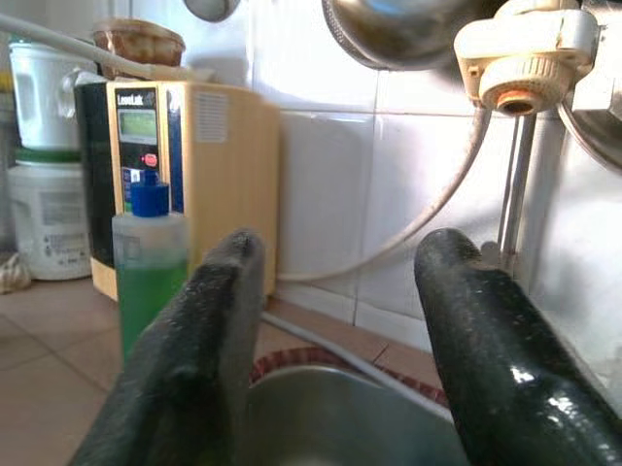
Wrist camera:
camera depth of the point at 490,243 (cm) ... 34.4
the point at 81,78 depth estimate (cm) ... 47.5
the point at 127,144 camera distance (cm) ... 42.5
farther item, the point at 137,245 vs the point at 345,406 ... point at 345,406
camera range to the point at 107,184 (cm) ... 47.1
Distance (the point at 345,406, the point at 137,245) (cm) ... 27.6
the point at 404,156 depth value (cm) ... 44.3
